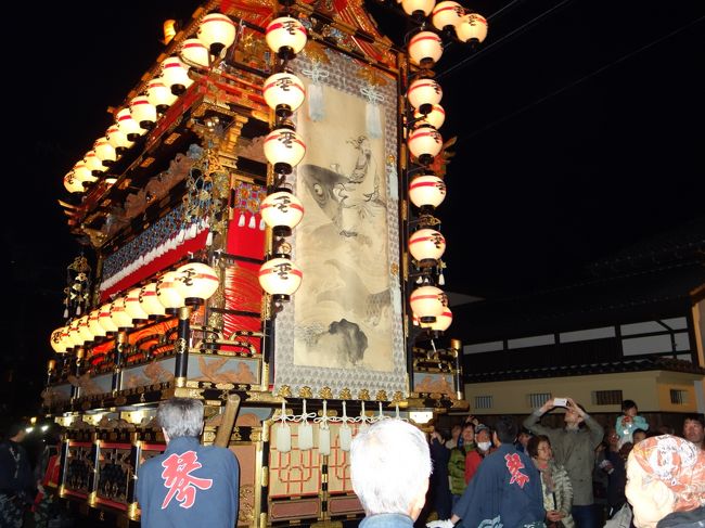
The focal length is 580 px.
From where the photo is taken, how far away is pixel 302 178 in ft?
28.5

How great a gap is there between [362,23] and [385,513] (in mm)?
9404

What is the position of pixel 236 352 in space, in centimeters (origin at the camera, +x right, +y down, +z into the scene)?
(-151, 116, 754)

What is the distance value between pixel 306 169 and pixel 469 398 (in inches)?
685

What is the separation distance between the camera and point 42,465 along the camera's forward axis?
42.2 ft

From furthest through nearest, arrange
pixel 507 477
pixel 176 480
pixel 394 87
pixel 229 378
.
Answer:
pixel 394 87, pixel 229 378, pixel 507 477, pixel 176 480

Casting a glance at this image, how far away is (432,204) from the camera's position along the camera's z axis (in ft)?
29.8

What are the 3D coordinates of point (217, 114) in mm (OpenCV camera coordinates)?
(-1876, -2079, 8016)

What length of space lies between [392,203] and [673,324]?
14403 mm

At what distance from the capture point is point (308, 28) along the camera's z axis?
367 inches

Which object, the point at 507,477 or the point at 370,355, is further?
the point at 370,355

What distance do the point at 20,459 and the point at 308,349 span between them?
4.91 meters

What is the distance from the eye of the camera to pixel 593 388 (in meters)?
19.0

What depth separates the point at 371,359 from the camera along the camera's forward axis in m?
8.77

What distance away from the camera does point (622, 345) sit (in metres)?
20.3

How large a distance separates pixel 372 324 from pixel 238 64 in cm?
430

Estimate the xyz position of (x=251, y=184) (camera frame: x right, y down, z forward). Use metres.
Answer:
(-1.52, -1.19, 8.65)

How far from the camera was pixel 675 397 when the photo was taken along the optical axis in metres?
17.9

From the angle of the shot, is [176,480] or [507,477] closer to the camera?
[176,480]

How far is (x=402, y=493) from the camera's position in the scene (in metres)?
2.40

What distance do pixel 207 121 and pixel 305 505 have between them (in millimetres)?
5473

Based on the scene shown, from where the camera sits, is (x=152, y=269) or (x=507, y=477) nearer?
(x=507, y=477)

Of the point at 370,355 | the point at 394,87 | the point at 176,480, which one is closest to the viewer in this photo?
the point at 176,480
